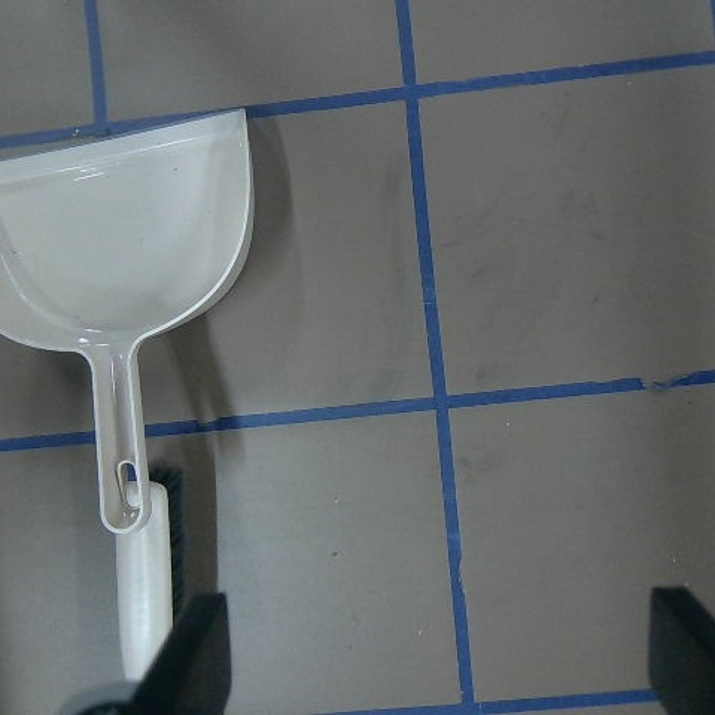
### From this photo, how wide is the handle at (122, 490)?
roughly 1.2 in

